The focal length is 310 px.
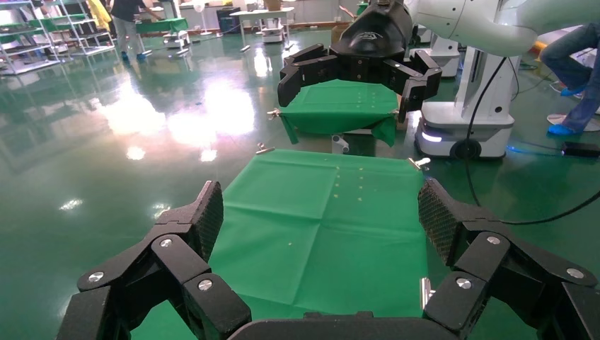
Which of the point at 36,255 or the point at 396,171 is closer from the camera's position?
the point at 396,171

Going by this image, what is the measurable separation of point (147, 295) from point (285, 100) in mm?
228

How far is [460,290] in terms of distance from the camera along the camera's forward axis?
81 millimetres

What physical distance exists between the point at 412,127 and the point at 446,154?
592mm

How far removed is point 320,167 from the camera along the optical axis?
107.4 centimetres

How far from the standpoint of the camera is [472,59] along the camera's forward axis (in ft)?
6.875

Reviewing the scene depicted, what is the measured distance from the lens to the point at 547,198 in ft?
6.160

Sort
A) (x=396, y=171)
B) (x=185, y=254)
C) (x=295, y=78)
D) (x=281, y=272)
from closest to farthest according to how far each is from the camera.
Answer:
(x=185, y=254), (x=295, y=78), (x=281, y=272), (x=396, y=171)

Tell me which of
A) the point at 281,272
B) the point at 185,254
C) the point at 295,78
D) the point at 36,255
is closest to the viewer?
the point at 185,254

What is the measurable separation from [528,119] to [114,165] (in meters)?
3.700

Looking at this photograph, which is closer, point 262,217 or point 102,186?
point 262,217

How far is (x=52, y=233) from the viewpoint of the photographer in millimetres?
1867

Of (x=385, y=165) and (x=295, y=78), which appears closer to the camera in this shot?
(x=295, y=78)

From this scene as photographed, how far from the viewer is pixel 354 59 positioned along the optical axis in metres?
0.322

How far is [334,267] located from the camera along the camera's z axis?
2.337 feet

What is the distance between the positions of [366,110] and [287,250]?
1.031 meters

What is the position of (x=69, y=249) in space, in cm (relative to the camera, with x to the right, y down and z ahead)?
(-133.2, 43.7, 175.8)

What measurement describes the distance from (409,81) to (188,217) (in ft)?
0.739

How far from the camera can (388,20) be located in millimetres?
340

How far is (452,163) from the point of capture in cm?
226.6

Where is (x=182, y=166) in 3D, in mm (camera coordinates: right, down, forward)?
(-956, -63, 2493)

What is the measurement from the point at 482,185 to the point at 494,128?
48.4 centimetres

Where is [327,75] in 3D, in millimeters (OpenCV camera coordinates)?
(29, -106, 332)
